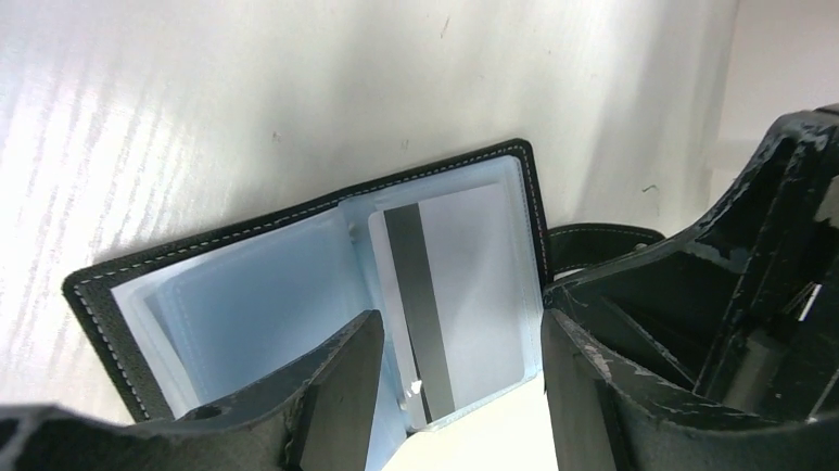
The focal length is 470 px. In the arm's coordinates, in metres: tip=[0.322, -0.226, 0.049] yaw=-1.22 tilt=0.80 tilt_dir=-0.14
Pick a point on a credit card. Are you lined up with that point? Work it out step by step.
Credit card: at (468, 250)
Where the gripper would land if lowered straight down: (430, 300)
Offset right in the picture ≈ 0.015 m
Offset up in the picture ≈ 0.017 m
Picture right, in the arm's axes = (cos(yaw), sin(yaw)) = (cos(-1.22), sin(-1.22)) = (0.344, -0.939)
Picture up, in the arm's axes = (-sin(yaw), cos(yaw)) = (0.939, 0.344)
Move = offset right * picture right + offset up * picture up = 0.015 * (0.344, -0.939) + 0.017 * (0.939, 0.344) = (0.021, -0.008) m
Goal = tip + move = (0.322, -0.226) + (0.021, -0.008) = (0.343, -0.234) m
Distance to move = sqrt(0.021^2 + (-0.008)^2) = 0.022 m
Lined up (within 0.02 m)? 0.022 >= 0.02, so no
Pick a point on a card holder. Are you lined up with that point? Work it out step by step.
Card holder: at (217, 239)
Where the gripper would land if lowered straight down: (430, 300)
Offset right in the picture ≈ -0.068 m
Offset up in the picture ≈ 0.026 m
Picture right, in the arm's axes = (cos(yaw), sin(yaw)) = (cos(-1.22), sin(-1.22)) = (0.344, -0.939)
Picture up, in the arm's axes = (-sin(yaw), cos(yaw)) = (0.939, 0.344)
Move = offset right * picture right + offset up * picture up = -0.068 * (0.344, -0.939) + 0.026 * (0.939, 0.344) = (0.001, 0.073) m
Goal = tip + move = (0.322, -0.226) + (0.001, 0.073) = (0.323, -0.153) m
Distance to move = sqrt(0.001^2 + 0.073^2) = 0.073 m
Lined up (within 0.02 m)? 0.073 >= 0.02, so no
